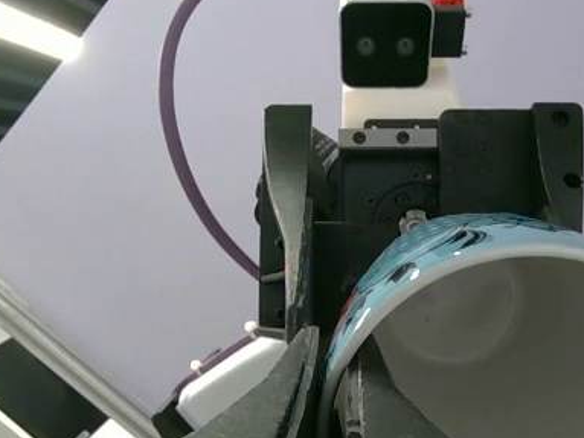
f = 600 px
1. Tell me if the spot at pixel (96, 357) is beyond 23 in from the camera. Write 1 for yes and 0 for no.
1
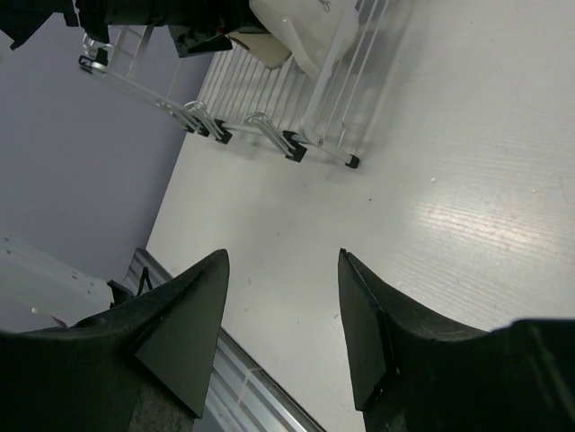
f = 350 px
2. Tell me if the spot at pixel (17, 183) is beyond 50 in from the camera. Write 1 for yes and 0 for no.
0
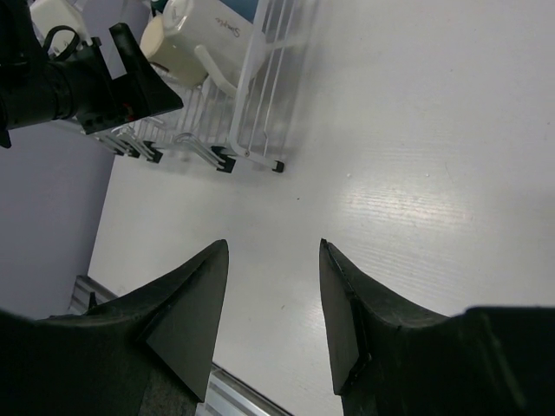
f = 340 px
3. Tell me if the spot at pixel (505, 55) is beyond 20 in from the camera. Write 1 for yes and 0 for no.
0
